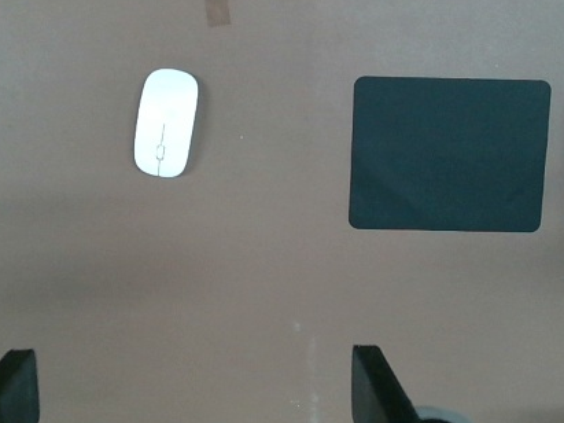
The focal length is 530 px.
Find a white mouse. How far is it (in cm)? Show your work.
Location: (169, 95)
Opposite edges: (157, 176), (173, 68)
Size in the image = √((173 - 157)² + (176 - 68)²) = 109 px
True size ≈ 11.3 cm
Distance from the camera = focal length × true size / size in the image = 530 × 11.3 / 109 = 54.9 cm
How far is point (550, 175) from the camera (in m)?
0.56
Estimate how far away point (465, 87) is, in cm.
55.3
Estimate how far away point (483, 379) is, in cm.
58.2
